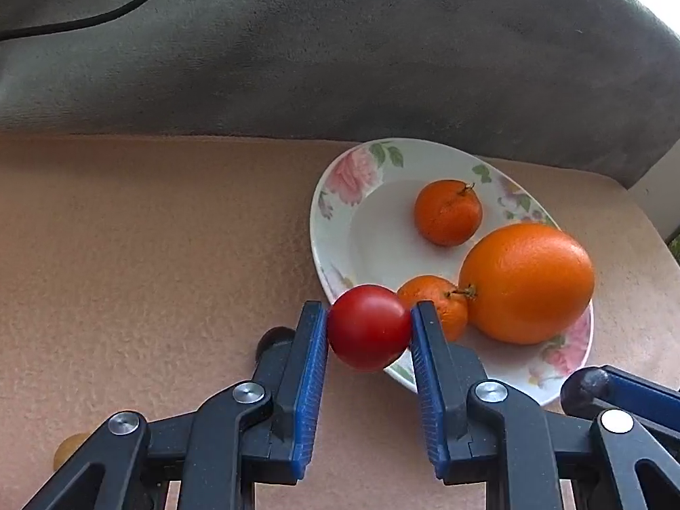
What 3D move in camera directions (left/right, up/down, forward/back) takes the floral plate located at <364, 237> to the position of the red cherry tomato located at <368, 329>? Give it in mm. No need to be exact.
3 mm to the right, then 17 mm down, then 112 mm back.
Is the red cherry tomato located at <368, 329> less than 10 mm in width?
No.
